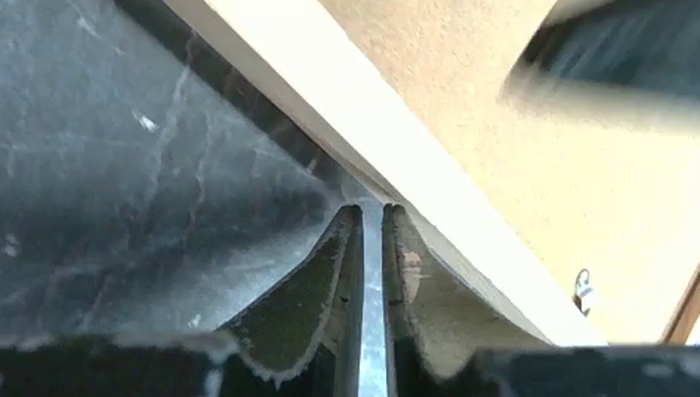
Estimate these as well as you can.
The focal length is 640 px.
### Quick check: how far is point column 398, row 70 from point column 580, row 188?
A) 10.0cm
B) 5.1cm
C) 19.7cm
A

### Which one is closer to the lens, point column 527, row 190 or point column 366, row 37, in this image?
A) point column 527, row 190
B) point column 366, row 37
B

### Say how far point column 366, row 37 is from point column 527, row 190.
A) 4.5cm
B) 15.4cm
C) 8.3cm
C

### From the camera, how far is point column 101, row 99?
A) 11.0cm
B) 2.6cm
C) 5.3cm
A

### Find the distance between point column 580, row 188 and the camera.
A) 21.3cm
B) 10.7cm
A

### the camera and point column 6, row 150 less than 7cm apart?
A) No
B) Yes
A

### Is the separation between point column 398, row 70 and the camera under 8cm?
A) Yes
B) No
B

### Measure how far point column 6, row 150 and point column 125, row 211 are from each other.
A) 1.3cm
B) 4.1cm
C) 0.8cm
D) 2.4cm
D

